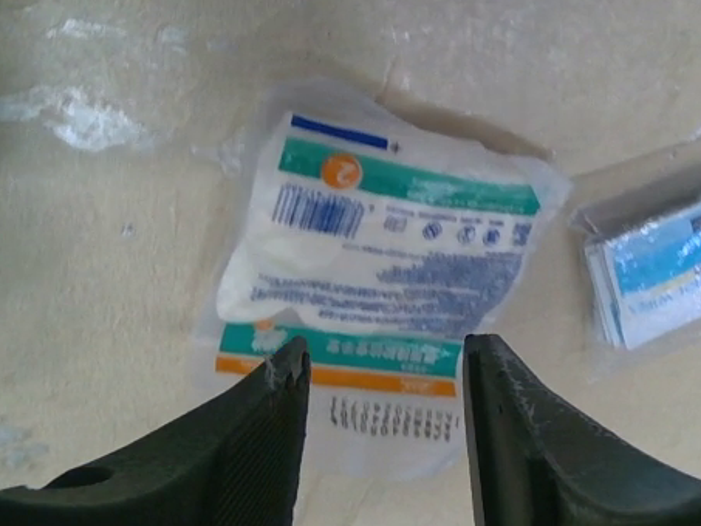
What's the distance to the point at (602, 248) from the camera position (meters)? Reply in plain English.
The depth is 0.205 metres.
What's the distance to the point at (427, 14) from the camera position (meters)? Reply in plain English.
The depth is 0.161 metres.
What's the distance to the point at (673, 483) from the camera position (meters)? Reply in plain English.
The depth is 0.073 metres.
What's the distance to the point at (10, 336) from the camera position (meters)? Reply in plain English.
The depth is 0.206 metres.
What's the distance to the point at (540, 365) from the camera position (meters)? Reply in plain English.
The depth is 0.257 metres.
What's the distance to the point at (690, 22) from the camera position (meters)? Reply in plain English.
The depth is 0.172 metres.
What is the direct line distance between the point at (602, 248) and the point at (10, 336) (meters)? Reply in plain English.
Roughly 0.180 metres in a straight line.
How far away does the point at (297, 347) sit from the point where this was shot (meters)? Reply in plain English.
Around 0.144 metres.
